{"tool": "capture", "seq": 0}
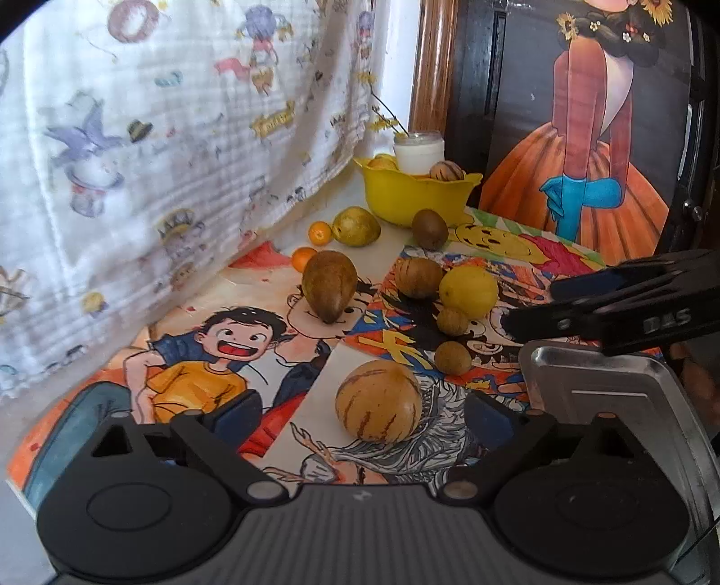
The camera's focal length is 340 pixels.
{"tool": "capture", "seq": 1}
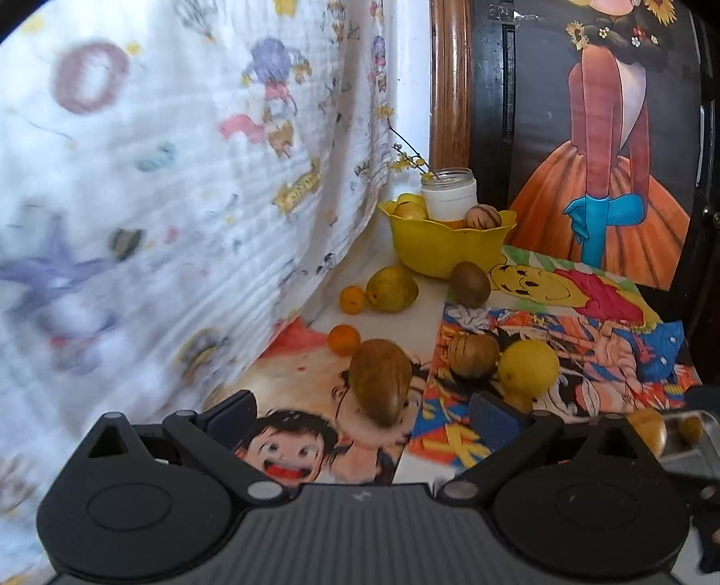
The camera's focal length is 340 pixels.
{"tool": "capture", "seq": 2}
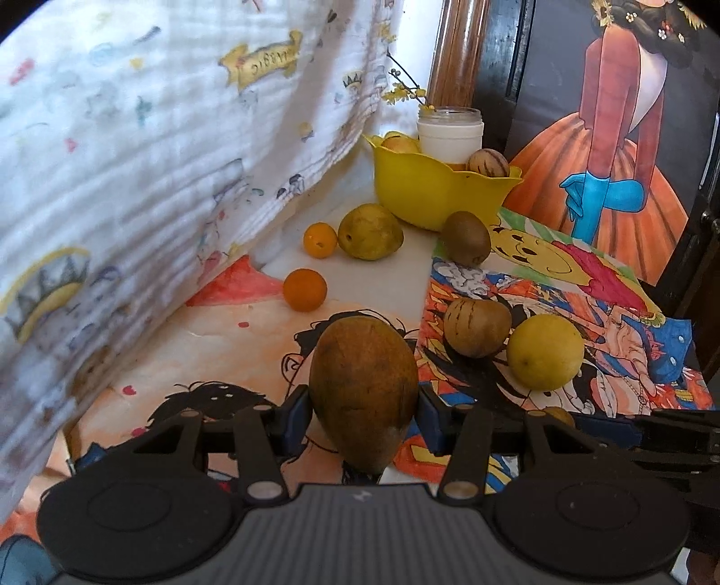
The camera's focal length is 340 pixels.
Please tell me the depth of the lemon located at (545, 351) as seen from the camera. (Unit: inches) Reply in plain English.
The distance from the camera to the lemon located at (545, 351) is 7.5 in.
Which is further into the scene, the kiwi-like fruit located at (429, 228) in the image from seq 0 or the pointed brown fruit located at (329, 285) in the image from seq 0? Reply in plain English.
Between the kiwi-like fruit located at (429, 228) in the image from seq 0 and the pointed brown fruit located at (329, 285) in the image from seq 0, the one lying at greater depth is the kiwi-like fruit.
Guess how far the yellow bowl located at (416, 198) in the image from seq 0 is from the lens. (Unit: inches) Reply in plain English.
The camera is separated from the yellow bowl located at (416, 198) in the image from seq 0 by 18.4 in.
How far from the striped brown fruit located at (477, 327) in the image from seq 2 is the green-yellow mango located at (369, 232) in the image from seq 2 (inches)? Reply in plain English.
From the green-yellow mango located at (369, 232) in the image from seq 2 to the striped brown fruit located at (477, 327) in the image from seq 2 it is 5.4 in.
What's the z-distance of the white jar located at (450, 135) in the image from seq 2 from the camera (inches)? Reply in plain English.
The range from the camera to the white jar located at (450, 135) in the image from seq 2 is 13.0 in.
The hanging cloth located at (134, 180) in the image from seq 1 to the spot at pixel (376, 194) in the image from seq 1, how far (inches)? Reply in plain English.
Straight-line distance, the hanging cloth located at (134, 180) in the image from seq 1 to the spot at pixel (376, 194) in the image from seq 1: 15.3 in.
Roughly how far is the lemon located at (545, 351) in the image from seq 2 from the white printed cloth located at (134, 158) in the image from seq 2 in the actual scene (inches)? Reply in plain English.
The distance separating the lemon located at (545, 351) in the image from seq 2 and the white printed cloth located at (134, 158) in the image from seq 2 is roughly 9.2 in.
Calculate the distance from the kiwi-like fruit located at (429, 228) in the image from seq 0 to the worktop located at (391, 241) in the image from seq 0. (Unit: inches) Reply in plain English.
The real-world distance between the kiwi-like fruit located at (429, 228) in the image from seq 0 and the worktop located at (391, 241) in the image from seq 0 is approximately 2.5 in.
